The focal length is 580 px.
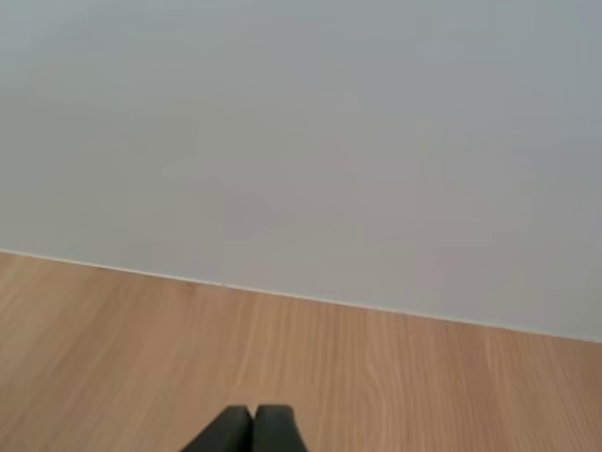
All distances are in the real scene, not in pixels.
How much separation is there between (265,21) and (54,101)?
14.8cm

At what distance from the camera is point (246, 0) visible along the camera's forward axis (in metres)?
0.341

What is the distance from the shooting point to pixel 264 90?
36.3 cm

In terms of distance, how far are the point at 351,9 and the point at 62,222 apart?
0.822 ft

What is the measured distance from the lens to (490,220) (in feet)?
1.261

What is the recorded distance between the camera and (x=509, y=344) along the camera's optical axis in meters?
0.404

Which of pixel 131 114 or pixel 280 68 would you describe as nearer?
pixel 280 68

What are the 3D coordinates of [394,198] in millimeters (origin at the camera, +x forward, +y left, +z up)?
(385, -62, 18)

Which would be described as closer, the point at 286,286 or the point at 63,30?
the point at 63,30

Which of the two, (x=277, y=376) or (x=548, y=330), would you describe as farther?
(x=548, y=330)

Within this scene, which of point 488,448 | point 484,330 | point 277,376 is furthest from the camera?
point 484,330

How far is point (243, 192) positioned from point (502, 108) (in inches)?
6.82

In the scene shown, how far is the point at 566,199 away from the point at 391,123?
125 millimetres

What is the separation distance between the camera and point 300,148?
1.237ft

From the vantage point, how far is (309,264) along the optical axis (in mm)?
416

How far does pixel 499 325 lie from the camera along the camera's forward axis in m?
0.421

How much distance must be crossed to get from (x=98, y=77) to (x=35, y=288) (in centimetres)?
15.3

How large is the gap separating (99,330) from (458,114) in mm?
264

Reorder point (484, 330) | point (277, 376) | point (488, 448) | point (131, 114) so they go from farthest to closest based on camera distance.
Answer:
1. point (484, 330)
2. point (131, 114)
3. point (277, 376)
4. point (488, 448)

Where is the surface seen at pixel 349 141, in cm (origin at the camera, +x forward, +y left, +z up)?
(37.1, -3.1, 5.3)

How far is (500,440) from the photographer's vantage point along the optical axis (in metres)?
0.319

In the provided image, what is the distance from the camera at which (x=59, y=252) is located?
17.29 inches

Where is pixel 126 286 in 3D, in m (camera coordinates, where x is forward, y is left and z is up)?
(0.420, 0.125, -0.044)
